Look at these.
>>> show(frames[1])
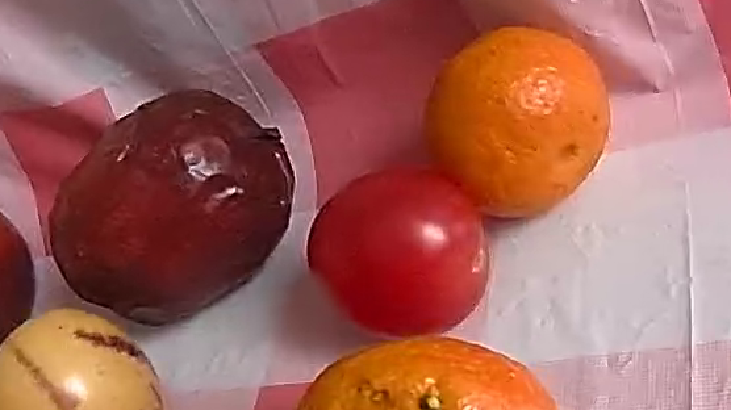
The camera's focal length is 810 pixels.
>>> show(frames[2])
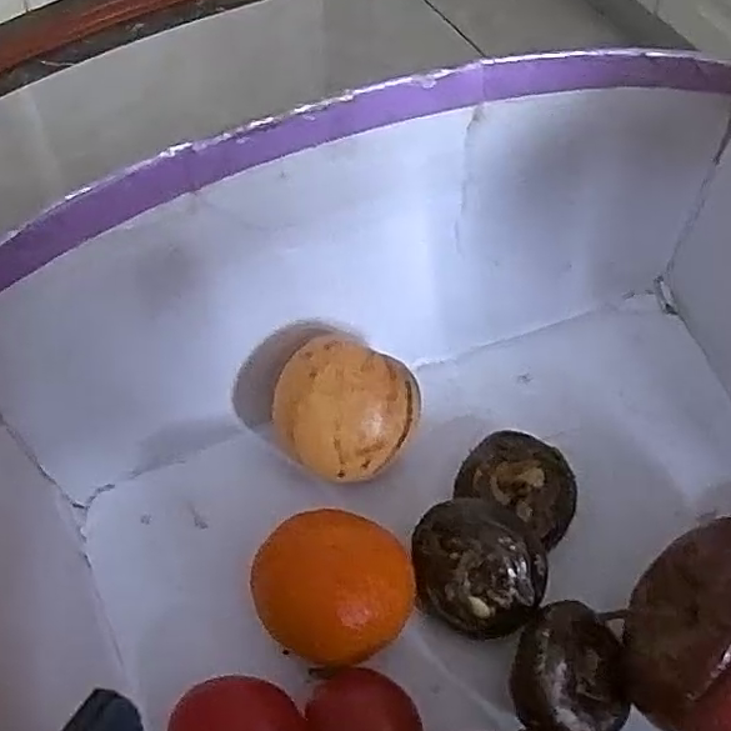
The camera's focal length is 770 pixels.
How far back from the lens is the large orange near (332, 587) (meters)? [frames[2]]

0.196

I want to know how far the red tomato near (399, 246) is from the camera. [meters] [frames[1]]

0.157

